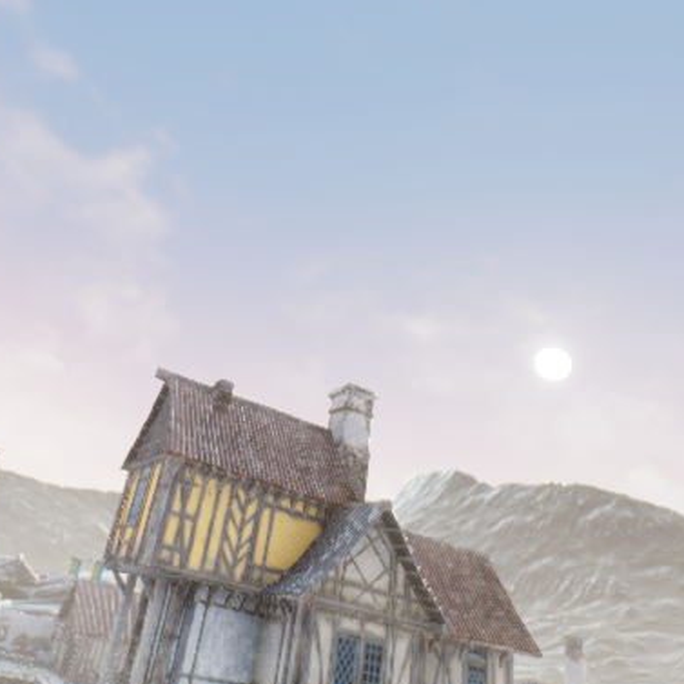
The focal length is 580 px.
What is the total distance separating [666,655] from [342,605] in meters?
84.9

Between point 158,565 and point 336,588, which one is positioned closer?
point 158,565

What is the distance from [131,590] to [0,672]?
86.7ft

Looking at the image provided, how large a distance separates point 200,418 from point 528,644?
13243 mm

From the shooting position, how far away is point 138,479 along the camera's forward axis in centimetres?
1884

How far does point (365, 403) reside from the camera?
2379 centimetres

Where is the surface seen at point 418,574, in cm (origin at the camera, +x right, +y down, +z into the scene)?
(201, 678, 1838)

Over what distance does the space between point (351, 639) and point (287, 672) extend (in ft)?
6.49

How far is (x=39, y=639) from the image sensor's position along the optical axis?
44.0 m

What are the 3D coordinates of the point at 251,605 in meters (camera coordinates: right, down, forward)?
(-2.92, 7.91, 18.25)

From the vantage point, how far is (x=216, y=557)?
17.3 m

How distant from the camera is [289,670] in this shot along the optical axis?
16.3 meters

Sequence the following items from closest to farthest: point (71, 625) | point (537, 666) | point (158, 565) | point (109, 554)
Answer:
1. point (158, 565)
2. point (109, 554)
3. point (71, 625)
4. point (537, 666)

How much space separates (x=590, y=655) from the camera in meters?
84.6

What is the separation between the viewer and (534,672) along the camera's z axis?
252ft

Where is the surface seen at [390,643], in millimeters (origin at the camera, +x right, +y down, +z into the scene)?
(1164, 8494, 17854)

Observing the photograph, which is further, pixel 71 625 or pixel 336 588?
pixel 71 625

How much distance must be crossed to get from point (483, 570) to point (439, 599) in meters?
3.48

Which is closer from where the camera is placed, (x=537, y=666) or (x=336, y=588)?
(x=336, y=588)

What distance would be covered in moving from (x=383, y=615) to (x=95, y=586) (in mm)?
34465

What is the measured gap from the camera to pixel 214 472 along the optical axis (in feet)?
57.5

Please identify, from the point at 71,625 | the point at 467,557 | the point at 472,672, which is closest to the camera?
the point at 472,672

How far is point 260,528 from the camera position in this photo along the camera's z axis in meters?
18.4
